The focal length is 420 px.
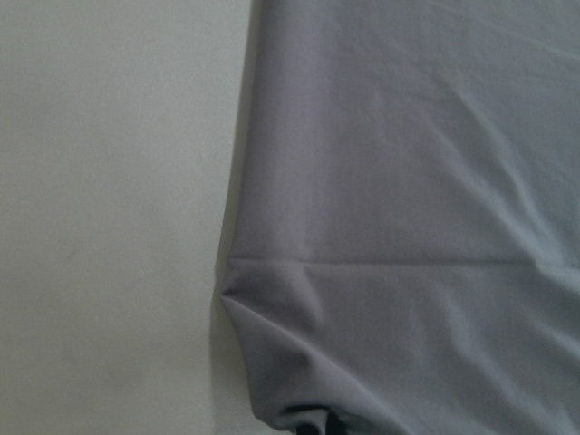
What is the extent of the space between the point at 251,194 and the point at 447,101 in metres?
0.139

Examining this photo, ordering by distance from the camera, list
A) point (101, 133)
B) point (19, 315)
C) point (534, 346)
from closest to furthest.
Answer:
1. point (19, 315)
2. point (101, 133)
3. point (534, 346)

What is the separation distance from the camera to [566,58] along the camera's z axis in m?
0.304

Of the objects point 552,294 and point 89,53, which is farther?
point 552,294

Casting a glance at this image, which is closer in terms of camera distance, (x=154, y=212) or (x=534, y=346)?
(x=154, y=212)

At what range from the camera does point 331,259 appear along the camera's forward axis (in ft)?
0.669

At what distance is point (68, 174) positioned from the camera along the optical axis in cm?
17.4

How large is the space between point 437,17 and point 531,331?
19.8 cm

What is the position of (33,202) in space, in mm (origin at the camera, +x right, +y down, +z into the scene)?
(-102, -7, 168)

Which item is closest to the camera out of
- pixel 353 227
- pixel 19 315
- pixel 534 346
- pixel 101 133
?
pixel 19 315

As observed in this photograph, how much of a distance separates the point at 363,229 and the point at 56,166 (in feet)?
0.467

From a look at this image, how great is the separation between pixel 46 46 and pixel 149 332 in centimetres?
13.1

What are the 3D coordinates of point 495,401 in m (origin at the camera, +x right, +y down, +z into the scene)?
(0.106, 0.094, 0.217)

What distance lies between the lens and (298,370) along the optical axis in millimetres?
162

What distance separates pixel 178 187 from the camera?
189 millimetres

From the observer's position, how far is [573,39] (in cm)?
31.2

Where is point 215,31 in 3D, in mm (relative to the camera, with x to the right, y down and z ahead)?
(-38, -95, 212)

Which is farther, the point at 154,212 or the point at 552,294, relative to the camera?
the point at 552,294

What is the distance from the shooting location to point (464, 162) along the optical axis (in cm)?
24.8

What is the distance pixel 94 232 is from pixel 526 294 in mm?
229

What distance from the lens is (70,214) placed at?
0.562 ft

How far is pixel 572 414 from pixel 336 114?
8.38 inches

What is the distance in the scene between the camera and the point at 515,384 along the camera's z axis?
0.225 m
